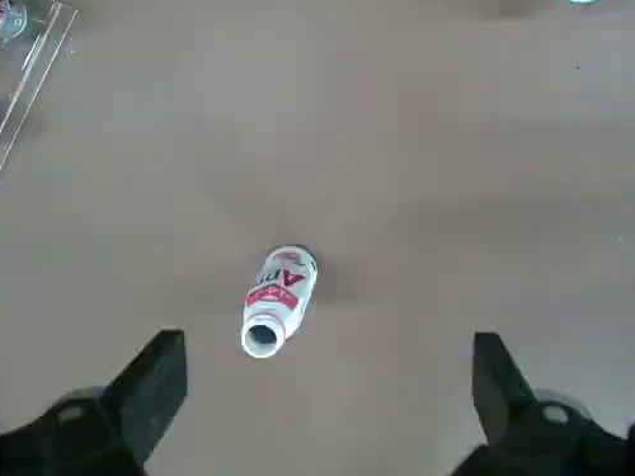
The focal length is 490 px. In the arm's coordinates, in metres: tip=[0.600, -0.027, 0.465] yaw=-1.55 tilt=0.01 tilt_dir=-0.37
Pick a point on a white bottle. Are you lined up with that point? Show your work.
White bottle: pixel (276, 305)
Where the gripper would land: (357, 175)
Gap right in the image ≈ -0.076 m
Gap up in the image ≈ -0.106 m
Image right, in the arm's axes = (cos(yaw), sin(yaw)) = (cos(-1.55), sin(-1.55)) = (0.021, -1.000)
Image up, in the arm's axes = (-sin(yaw), cos(yaw)) = (1.000, 0.021)
Move = gap right · image right + gap up · image up = -0.076 · (0.021, -1.000) + (-0.106) · (1.000, 0.021) = (-0.108, 0.074) m
Goal = tip + move = (0.600, -0.027) + (-0.108, 0.074) = (0.492, 0.047) m
Distance to move = √((-0.108)² + 0.074²) = 0.131 m
Lined up (within 0.02 m)? 0.131 ≥ 0.02, so no
